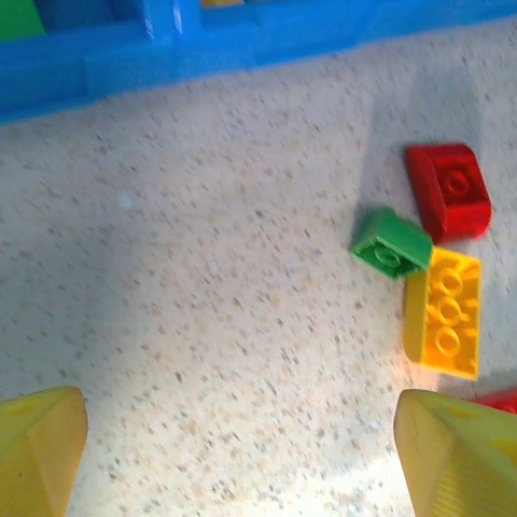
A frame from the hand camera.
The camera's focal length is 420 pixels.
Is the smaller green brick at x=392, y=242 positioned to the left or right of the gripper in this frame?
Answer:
Right
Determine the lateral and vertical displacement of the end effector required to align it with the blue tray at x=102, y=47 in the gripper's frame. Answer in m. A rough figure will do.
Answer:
Left 0.06 m and up 0.07 m
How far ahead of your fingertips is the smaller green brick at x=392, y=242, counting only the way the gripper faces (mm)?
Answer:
127 mm
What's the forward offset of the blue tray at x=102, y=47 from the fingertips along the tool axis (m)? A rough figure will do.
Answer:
0.13 m
